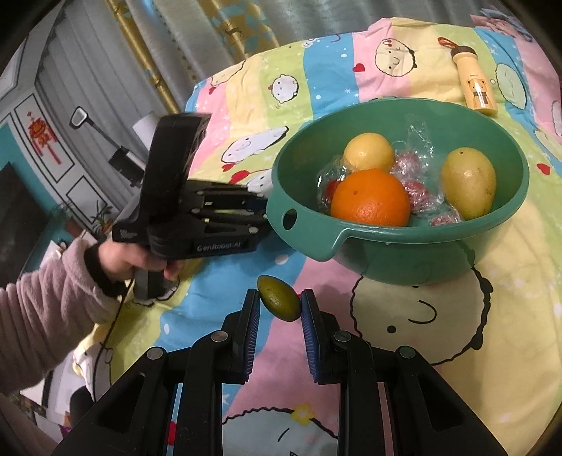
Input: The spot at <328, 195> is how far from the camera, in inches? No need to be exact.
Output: 8 inches
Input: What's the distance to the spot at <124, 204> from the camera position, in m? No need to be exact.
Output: 1.85 meters
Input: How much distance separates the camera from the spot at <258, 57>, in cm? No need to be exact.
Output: 44 centimeters
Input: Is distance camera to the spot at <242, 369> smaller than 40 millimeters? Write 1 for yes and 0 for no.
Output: 0
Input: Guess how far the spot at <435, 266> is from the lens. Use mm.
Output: 91 millimeters
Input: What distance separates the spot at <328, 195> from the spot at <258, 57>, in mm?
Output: 532 millimeters
